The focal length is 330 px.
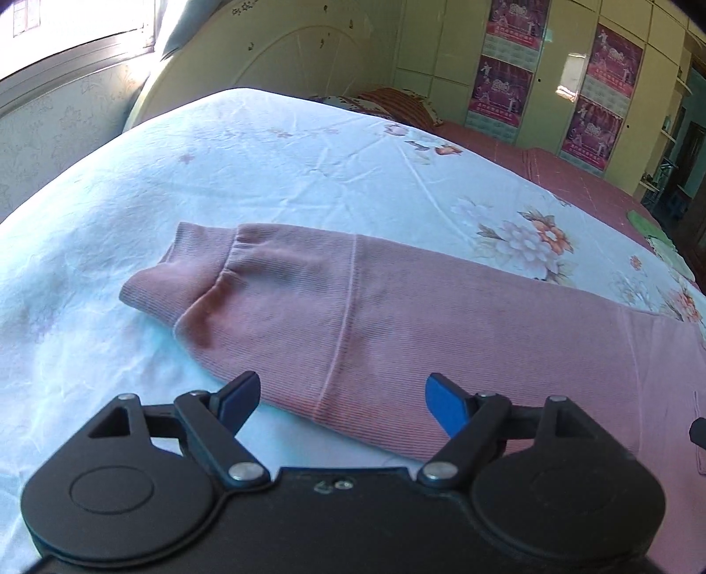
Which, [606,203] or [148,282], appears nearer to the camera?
[148,282]

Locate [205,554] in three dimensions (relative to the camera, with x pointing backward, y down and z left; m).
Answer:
(-0.037, 0.041, 0.022)

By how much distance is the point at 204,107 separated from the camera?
37.2 centimetres

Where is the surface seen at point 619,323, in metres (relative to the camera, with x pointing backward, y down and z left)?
(-0.236, 0.023, -0.267)

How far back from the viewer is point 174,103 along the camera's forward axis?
0.609 meters

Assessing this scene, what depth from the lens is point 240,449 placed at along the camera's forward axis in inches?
2.60

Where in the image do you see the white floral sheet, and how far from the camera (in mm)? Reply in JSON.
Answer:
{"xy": [265, 168], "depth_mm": 311}

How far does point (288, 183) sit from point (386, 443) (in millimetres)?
248

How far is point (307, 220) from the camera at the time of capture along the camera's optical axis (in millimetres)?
272

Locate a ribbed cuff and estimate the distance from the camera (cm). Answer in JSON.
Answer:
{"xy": [185, 270], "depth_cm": 20.8}

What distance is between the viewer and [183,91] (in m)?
0.616

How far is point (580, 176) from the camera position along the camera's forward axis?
1.339 meters

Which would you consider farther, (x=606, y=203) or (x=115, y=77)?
(x=606, y=203)

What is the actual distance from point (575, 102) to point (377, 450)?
2556 millimetres

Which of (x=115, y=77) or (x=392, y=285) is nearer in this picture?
(x=392, y=285)

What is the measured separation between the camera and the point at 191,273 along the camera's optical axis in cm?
20.6

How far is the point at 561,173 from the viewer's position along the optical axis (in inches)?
50.42

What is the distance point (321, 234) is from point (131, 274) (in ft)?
0.490
